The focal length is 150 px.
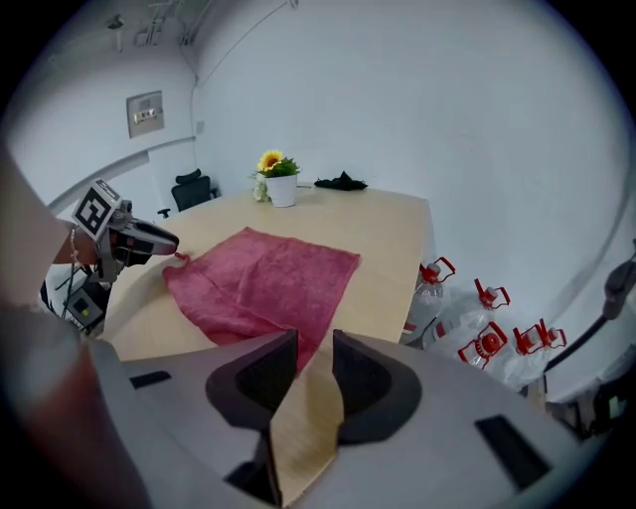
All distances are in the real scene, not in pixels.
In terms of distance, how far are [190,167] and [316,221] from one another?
2.349m

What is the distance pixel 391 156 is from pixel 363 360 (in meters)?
0.793

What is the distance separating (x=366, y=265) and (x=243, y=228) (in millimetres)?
305

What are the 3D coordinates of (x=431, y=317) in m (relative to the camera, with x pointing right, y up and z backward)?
(0.587, -0.309, -0.630)

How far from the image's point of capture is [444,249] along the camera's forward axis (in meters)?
0.599

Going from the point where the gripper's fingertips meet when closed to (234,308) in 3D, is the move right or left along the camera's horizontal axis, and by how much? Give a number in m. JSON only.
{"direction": "left", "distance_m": 0.093}

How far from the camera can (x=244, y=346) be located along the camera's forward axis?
69 mm

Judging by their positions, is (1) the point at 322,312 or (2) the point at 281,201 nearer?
(1) the point at 322,312

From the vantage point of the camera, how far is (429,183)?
0.533m

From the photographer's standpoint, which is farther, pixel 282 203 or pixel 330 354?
pixel 282 203

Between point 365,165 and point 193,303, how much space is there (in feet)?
2.733

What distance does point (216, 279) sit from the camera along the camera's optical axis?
205mm

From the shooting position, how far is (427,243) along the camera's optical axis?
2.113 feet

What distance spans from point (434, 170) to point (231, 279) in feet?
2.644

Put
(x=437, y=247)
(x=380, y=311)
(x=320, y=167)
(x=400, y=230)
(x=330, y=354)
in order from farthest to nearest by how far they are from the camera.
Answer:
1. (x=320, y=167)
2. (x=437, y=247)
3. (x=400, y=230)
4. (x=380, y=311)
5. (x=330, y=354)

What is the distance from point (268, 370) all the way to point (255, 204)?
0.578 m

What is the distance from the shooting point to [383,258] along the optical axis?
0.236 meters

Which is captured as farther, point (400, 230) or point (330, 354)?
point (400, 230)

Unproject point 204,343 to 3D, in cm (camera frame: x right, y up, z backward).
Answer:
(-12.1, -9.2, -12.6)

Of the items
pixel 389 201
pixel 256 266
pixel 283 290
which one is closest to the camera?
pixel 283 290

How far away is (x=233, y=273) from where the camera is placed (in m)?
0.216

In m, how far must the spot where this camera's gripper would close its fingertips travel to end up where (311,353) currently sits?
0.041

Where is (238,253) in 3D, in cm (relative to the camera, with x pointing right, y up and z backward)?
(-14.9, 0.8, -26.5)

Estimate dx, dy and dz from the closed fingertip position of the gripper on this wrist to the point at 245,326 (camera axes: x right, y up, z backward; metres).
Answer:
(-0.069, -0.021, -0.037)

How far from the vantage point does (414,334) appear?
0.702m

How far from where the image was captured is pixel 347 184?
675 mm

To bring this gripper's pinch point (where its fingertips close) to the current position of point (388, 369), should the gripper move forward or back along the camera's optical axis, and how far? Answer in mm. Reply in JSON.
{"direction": "back", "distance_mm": 51}
